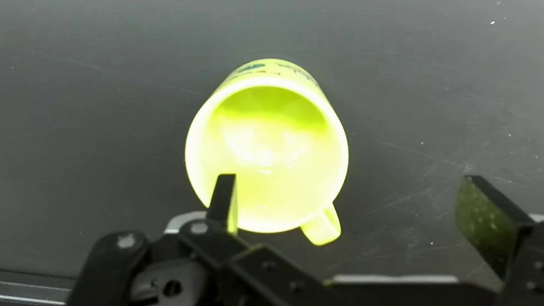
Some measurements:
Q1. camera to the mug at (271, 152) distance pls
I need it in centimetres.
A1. 30.4

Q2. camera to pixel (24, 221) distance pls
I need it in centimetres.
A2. 34.0

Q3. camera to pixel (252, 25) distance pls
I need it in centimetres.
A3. 28.4

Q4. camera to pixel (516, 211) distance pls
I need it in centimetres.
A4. 12.8

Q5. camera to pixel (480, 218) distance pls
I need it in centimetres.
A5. 14.4

